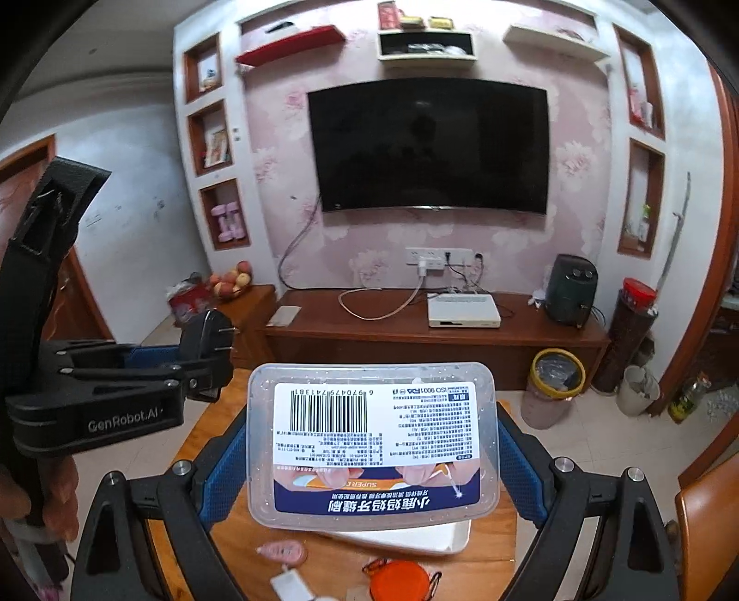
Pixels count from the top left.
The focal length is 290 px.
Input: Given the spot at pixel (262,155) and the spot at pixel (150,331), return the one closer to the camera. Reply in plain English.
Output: The spot at pixel (262,155), by the look of it.
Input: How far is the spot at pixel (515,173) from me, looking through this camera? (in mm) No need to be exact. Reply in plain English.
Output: Looks like 974 mm.
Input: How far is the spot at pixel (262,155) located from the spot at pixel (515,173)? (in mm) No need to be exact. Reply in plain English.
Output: approx 1191 mm
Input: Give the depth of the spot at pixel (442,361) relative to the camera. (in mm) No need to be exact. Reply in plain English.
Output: It's 1223 mm away.
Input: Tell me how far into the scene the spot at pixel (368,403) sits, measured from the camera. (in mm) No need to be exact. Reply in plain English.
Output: Roughly 88 mm from the viewpoint.
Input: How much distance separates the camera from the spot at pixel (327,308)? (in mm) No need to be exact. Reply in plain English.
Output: The depth is 1389 mm.
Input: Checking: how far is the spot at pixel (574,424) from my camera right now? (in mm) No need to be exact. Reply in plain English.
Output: Approximately 1044 mm.
